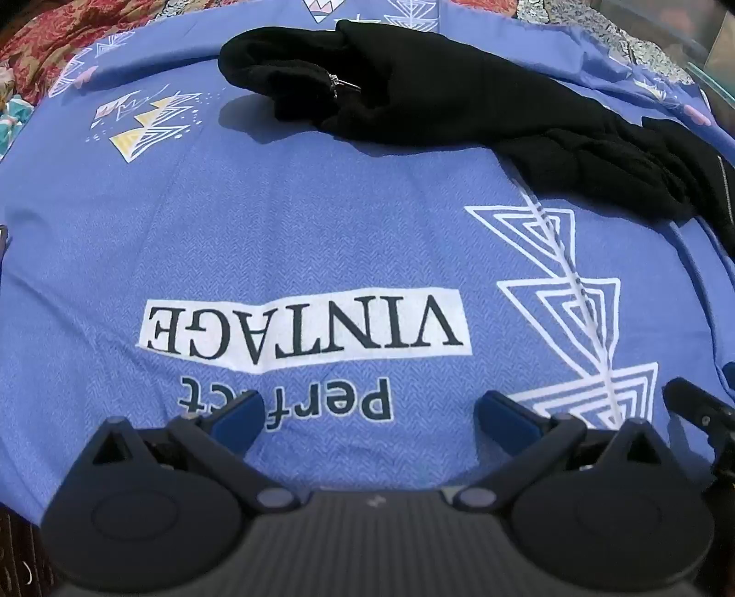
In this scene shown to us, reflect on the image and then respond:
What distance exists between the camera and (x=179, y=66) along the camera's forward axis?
34.5 cm

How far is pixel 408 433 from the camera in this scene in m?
0.131

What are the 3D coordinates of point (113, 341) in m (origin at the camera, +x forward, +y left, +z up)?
(0.138, 0.135, -0.013)

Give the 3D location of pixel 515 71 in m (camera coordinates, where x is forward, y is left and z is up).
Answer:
(0.208, -0.113, 0.198)

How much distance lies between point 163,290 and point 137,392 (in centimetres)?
5.8

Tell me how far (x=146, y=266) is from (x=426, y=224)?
0.544 feet

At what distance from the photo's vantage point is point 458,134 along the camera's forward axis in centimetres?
22.6

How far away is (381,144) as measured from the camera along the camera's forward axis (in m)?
0.234

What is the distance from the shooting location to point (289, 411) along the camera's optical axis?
0.134 m

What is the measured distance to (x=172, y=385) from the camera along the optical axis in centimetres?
13.4

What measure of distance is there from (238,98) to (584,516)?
38.1 cm

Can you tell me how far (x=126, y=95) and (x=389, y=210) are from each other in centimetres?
44.7

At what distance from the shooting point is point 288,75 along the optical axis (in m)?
0.196

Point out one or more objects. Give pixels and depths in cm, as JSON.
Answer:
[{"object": "pants", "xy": [437, 96], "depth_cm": 20.4}]

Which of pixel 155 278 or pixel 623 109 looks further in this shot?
pixel 623 109

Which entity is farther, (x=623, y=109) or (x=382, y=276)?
(x=623, y=109)

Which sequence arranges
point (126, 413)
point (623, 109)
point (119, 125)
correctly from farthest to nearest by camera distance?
1. point (623, 109)
2. point (119, 125)
3. point (126, 413)

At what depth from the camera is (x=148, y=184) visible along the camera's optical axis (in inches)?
7.79
